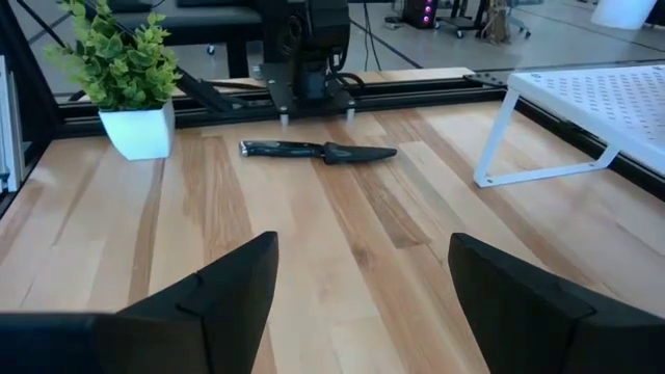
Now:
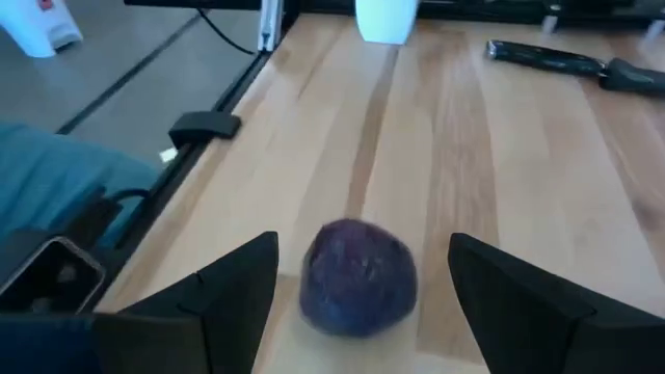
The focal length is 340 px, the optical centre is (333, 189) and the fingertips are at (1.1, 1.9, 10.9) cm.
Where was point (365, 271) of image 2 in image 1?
out of view
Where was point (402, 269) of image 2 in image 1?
out of view
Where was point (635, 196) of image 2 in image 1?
[352, 243]
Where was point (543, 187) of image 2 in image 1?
[295, 257]
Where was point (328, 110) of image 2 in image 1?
[96, 242]
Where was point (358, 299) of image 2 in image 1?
out of view
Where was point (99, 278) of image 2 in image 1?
out of view
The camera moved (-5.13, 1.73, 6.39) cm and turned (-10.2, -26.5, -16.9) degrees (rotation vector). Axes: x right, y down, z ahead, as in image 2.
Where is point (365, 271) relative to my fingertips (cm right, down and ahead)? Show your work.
Match in image 1: out of view, so can't triangulate
Estimated depth ≈ 15.3 cm
Right of the camera = (x − centre x) × depth ÷ focal length = (365 − 333) × 15.3 ÷ 340 = 1.4 cm
Down from the camera = (y − centre y) × depth ÷ focal length = (271 − 189) × 15.3 ÷ 340 = 3.7 cm
Offset = (right, down, depth) − fingertips = (1.4, 3.7, 15.3) − (1.1, 1.9, 10.9) = (0.3, 1.8, 4.4) cm
Would the fingertips close on that exact spot? no
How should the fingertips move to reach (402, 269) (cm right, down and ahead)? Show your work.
Match in image 1: out of view, so can't triangulate
Estimated depth ≈ 16.2 cm
Right of the camera = (x − centre x) × depth ÷ focal length = (402 − 333) × 16.2 ÷ 340 = 3.3 cm
Down from the camera = (y − centre y) × depth ÷ focal length = (269 − 189) × 16.2 ÷ 340 = 3.8 cm
Offset = (right, down, depth) − fingertips = (3.3, 3.8, 16.2) − (1.1, 1.9, 10.9) = (2.2, 1.9, 5.3) cm
Would the fingertips close on that exact spot? no
